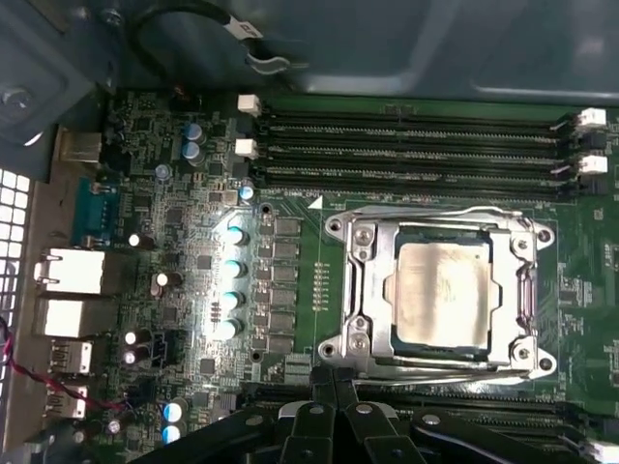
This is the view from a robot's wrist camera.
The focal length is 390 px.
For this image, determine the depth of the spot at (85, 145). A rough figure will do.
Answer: approx. 0.16 m
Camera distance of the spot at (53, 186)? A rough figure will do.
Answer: approx. 0.15 m
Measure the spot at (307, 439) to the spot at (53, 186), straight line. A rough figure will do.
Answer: approx. 0.14 m
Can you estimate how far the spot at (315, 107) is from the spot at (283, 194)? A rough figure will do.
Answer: approx. 0.04 m
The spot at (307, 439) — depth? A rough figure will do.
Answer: approx. 0.09 m
